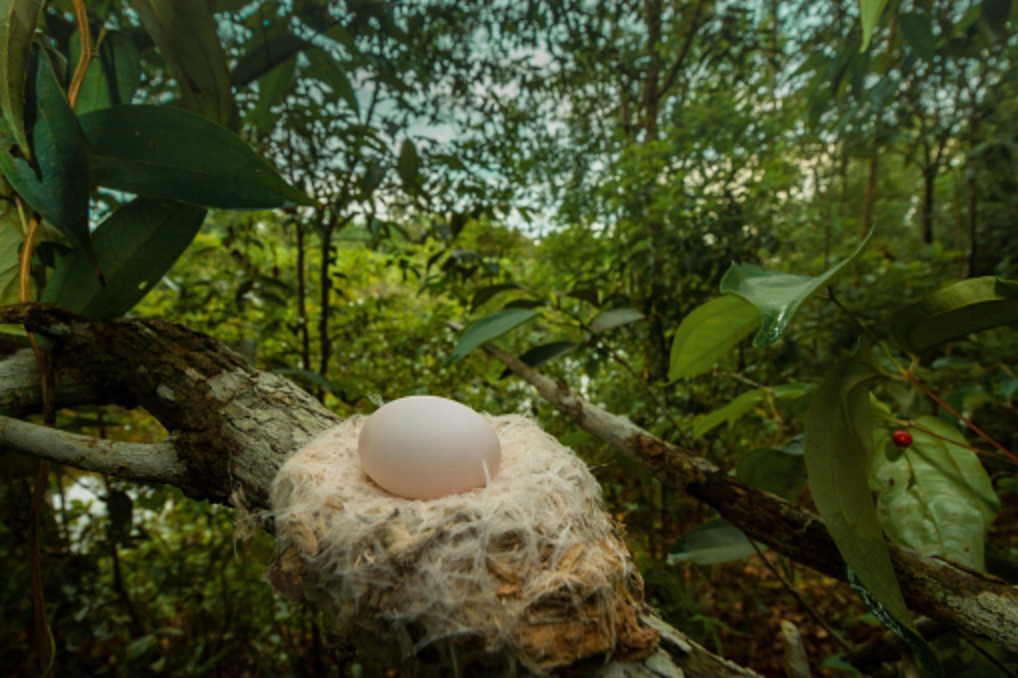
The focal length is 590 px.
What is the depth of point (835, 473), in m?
0.159
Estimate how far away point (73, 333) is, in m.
0.200
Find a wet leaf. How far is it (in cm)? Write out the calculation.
Position in the image: (183, 161)
Edge pixels: (85, 131), (313, 203)
Apparent size = sqrt((313 - 85)**2 + (203 - 131)**2) = 239 px
Physical size ~ 7.4 cm
Depth = focal length * physical size / apparent size = 590 * 7.4 / 239 = 18.3 cm
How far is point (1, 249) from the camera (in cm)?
21.6
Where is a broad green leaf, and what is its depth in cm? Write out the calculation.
Position in the image: (851, 481)
Edge pixels: (831, 369), (899, 623)
Apparent size = sqrt((899 - 831)**2 + (623 - 369)**2) = 263 px
Physical size ~ 7.1 cm
Depth = focal length * physical size / apparent size = 590 * 7.1 / 263 = 15.9 cm
